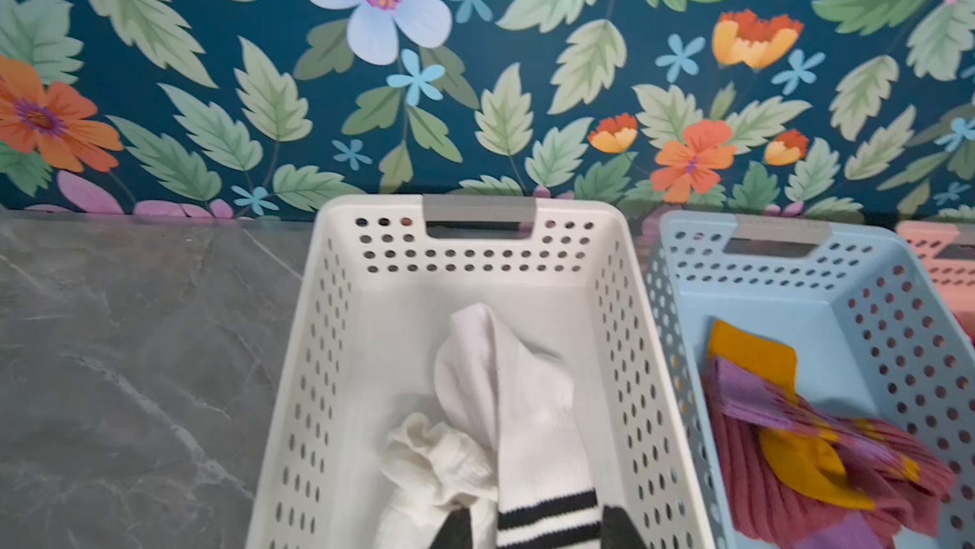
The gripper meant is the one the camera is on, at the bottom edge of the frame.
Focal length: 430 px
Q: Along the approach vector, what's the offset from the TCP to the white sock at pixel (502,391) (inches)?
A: Estimated 5.3 in.
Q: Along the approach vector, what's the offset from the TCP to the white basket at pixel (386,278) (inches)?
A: Estimated 9.5 in.
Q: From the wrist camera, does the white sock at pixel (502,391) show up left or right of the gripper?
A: Easy: left.
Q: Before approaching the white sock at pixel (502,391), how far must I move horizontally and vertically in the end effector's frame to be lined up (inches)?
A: Aligning the claw with the white sock at pixel (502,391) in the gripper's own frame takes 1.0 in to the left and 3.0 in down.
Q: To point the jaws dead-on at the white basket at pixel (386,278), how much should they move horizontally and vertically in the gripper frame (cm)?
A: The alignment correction needed for the white basket at pixel (386,278) in gripper coordinates is 12.2 cm to the left and 6.0 cm down.
